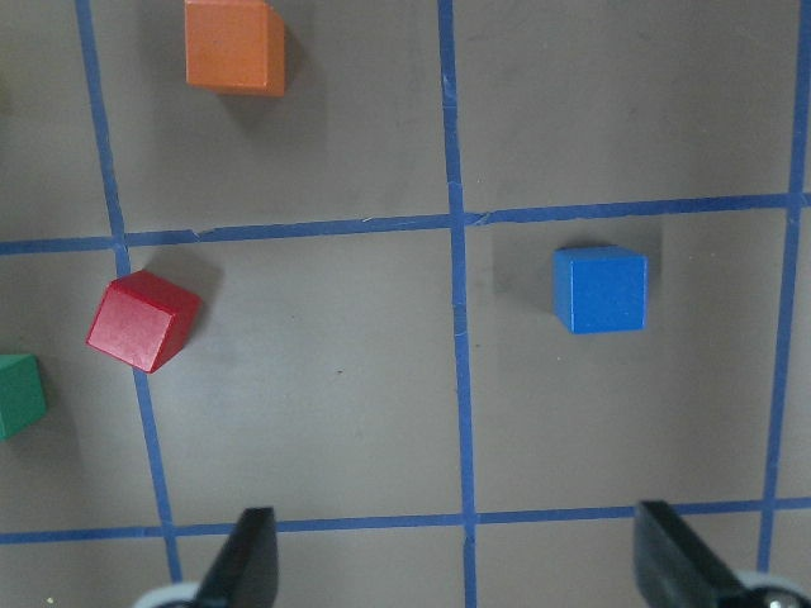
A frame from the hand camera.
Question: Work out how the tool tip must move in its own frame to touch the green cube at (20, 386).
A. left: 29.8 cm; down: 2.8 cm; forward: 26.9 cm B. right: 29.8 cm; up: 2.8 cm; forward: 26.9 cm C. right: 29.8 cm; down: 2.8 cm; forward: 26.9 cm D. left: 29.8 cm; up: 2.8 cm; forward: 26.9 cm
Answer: A.

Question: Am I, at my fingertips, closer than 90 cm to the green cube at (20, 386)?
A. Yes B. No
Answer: A.

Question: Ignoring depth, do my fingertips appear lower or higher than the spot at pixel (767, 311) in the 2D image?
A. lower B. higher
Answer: A.

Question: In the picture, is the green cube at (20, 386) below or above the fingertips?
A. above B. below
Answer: A.

